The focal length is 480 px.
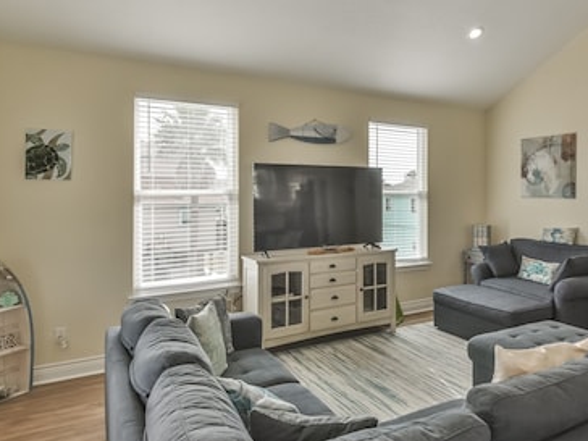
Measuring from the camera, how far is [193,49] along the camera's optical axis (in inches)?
160

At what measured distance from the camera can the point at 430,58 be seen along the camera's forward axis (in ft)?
14.7

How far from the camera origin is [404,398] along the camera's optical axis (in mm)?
3286

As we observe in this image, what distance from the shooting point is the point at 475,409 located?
1362 mm

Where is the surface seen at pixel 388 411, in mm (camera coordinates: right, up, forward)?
(627, -1225, 3111)

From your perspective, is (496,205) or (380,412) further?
(496,205)

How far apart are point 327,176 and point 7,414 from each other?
2.94m

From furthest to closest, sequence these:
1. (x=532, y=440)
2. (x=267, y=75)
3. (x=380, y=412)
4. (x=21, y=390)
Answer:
(x=267, y=75)
(x=21, y=390)
(x=380, y=412)
(x=532, y=440)

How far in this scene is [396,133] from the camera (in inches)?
211

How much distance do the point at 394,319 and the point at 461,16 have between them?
2945 millimetres

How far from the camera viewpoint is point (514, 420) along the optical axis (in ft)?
4.31

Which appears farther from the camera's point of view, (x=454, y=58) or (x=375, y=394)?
(x=454, y=58)

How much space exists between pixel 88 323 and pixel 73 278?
1.24ft

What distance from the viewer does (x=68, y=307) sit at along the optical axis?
4.11m

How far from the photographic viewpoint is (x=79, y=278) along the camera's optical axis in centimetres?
412

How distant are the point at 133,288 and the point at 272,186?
55.6 inches

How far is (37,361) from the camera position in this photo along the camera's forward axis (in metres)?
4.04

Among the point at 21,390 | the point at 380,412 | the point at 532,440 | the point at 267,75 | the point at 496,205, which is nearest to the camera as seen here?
the point at 532,440

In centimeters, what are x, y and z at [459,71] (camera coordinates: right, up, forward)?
(177, 159, 480)

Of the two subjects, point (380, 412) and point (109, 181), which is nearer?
point (380, 412)

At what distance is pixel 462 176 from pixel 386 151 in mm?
1142

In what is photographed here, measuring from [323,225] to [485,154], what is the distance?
256cm

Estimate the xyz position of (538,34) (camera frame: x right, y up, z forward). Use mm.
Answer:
(2464, 1875, 4371)
